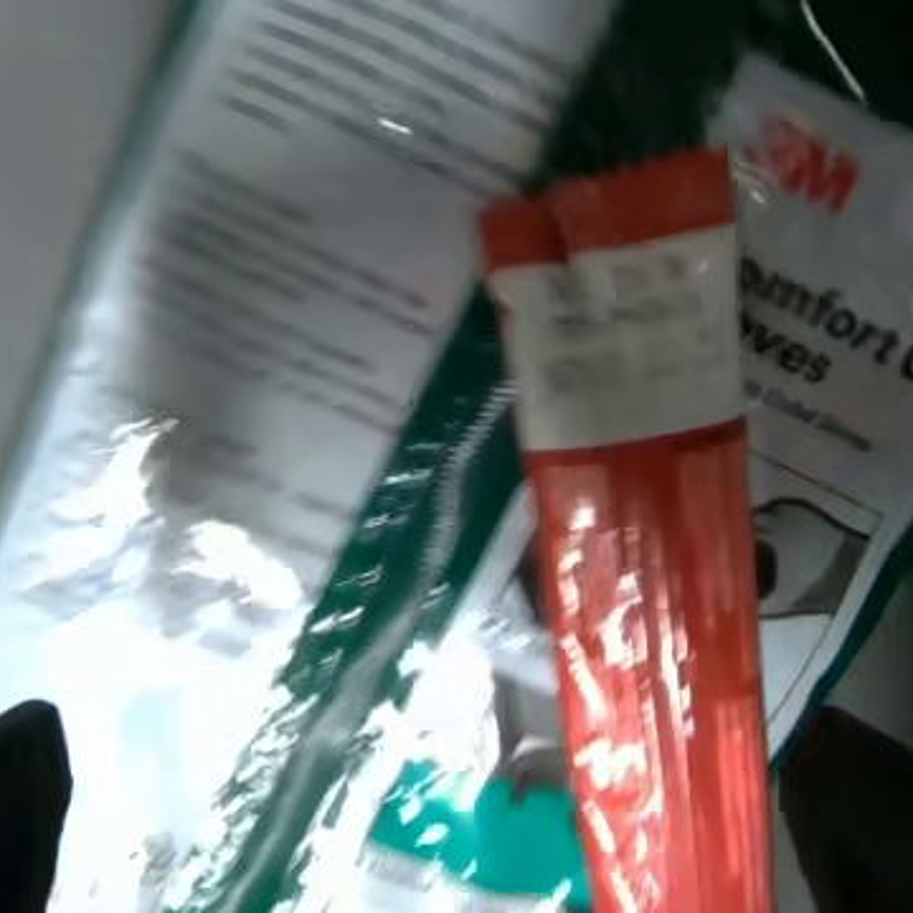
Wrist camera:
A curtain is raised over the photo from its bottom edge. Which of the glove packet near [896, 356] or the long red packet near [642, 508] gets covered first? -> the long red packet
In the camera image, which way does the gripper travel when it goes straight from the long red packet near [642, 508] over to the glove packet near [896, 356]: right or left? -> right
To drag the glove packet near [896, 356] away from the long red packet near [642, 508], should I pull it rightward in the picture? -> yes
